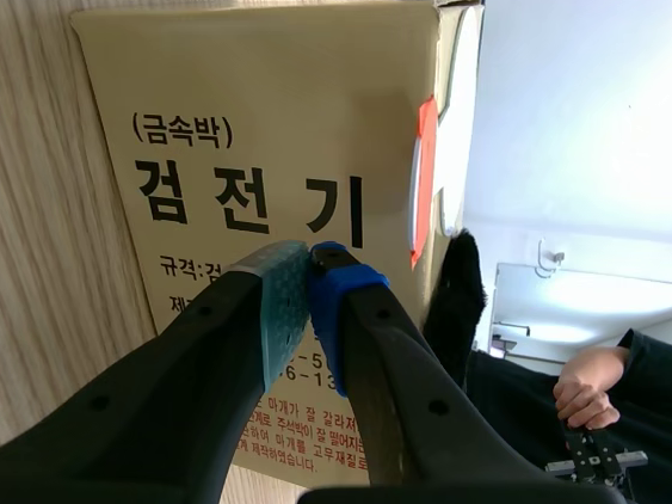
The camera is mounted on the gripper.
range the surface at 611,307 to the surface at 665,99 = 143.5 cm
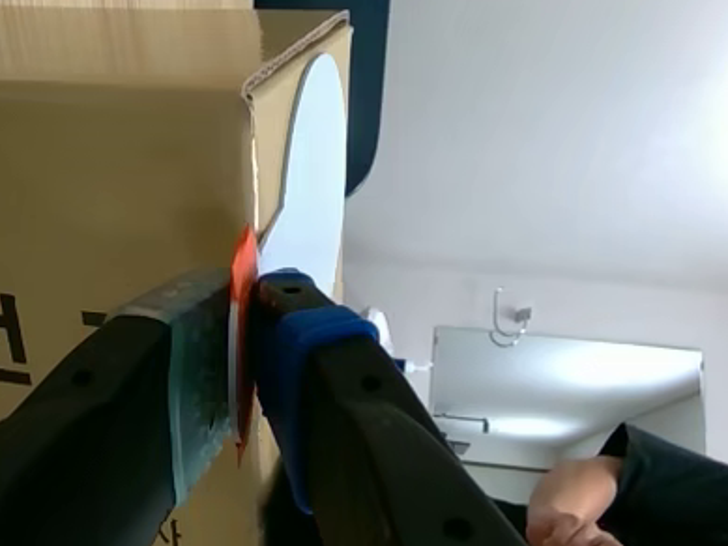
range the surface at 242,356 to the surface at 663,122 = 179.1 cm
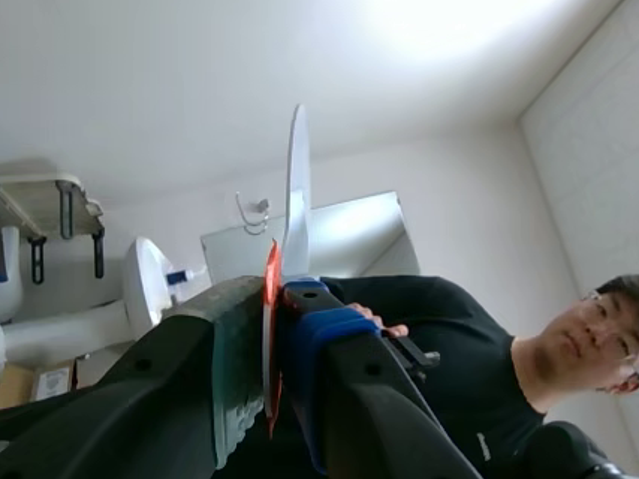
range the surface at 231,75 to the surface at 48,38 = 55.1 cm
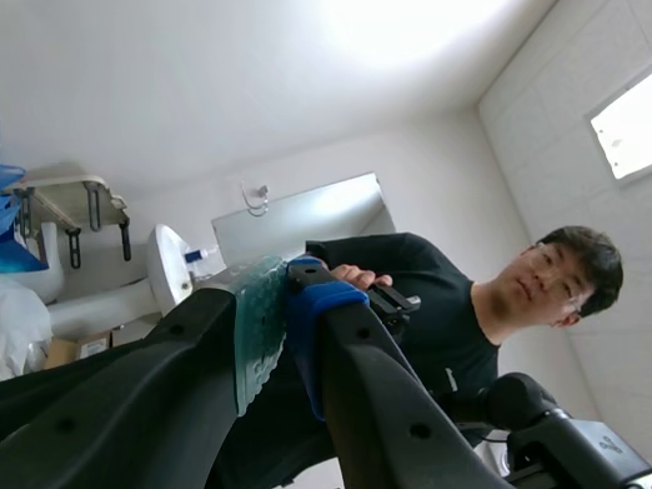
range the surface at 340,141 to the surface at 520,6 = 110.5 cm
